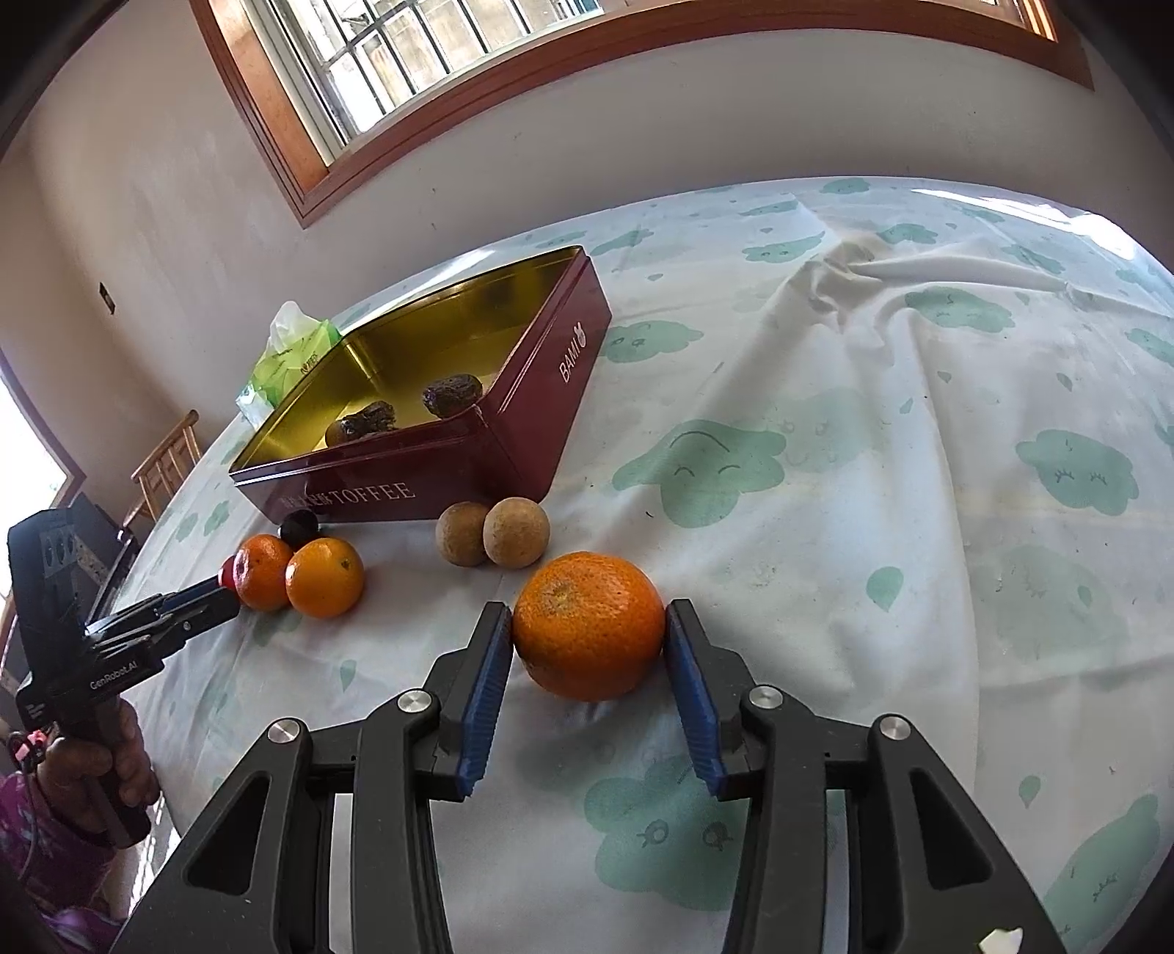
1. In 'from the camera, the small orange fruit at (258, 568) is on the ___ of the brown fruit at (515, 534)', which option is incorrect, left or right?
right
2. If someone accidentally deleted half the image and the small orange fruit at (258, 568) vanished, which half went, left or right?
left
